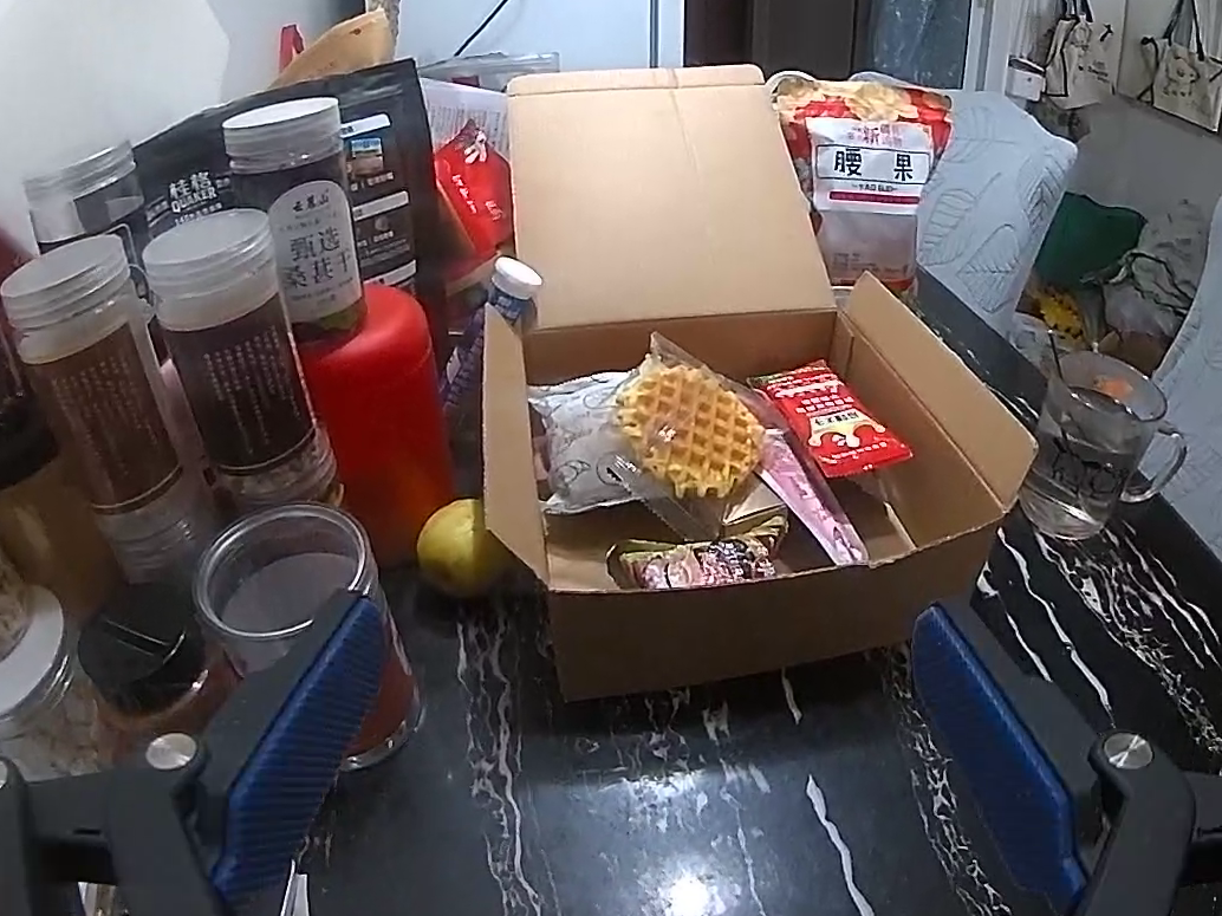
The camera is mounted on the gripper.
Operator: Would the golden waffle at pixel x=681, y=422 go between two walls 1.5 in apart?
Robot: nope
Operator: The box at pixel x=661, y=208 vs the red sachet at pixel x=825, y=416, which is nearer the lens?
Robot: red sachet
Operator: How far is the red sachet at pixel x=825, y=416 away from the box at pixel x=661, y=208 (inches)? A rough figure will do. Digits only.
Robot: 8
